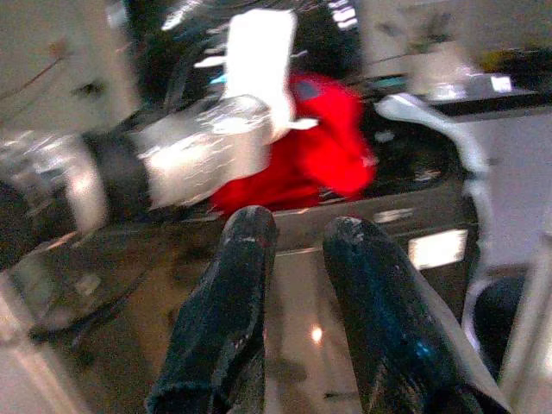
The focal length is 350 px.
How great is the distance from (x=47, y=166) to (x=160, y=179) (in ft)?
0.217

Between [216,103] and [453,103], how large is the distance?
2.963 feet

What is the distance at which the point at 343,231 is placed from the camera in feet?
0.296

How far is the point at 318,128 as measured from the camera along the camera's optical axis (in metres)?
0.414

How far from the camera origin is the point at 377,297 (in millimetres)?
66

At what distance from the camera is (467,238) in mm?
437

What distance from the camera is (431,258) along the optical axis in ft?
1.445

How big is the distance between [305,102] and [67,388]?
52.3cm

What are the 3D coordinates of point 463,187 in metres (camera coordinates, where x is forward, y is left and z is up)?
(0.412, -0.226, 0.016)

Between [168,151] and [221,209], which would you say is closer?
[168,151]

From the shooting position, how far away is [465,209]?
0.422m

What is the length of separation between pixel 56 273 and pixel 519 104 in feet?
3.679

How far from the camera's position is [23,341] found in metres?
0.451

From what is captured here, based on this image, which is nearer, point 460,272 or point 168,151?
point 168,151

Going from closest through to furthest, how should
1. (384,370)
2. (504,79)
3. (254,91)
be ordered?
(384,370) → (254,91) → (504,79)

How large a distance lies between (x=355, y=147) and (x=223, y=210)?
0.583 ft

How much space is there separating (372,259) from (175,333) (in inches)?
1.64

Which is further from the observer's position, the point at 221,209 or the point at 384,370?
the point at 221,209

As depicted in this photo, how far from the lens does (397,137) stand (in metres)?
0.555

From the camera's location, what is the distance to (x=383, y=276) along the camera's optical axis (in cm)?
6.9

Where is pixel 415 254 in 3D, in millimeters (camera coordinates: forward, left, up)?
(433, -177, -67)

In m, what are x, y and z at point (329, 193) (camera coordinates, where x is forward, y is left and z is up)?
(0.427, -0.068, 0.009)

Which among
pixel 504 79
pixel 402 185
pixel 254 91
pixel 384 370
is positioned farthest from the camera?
pixel 504 79
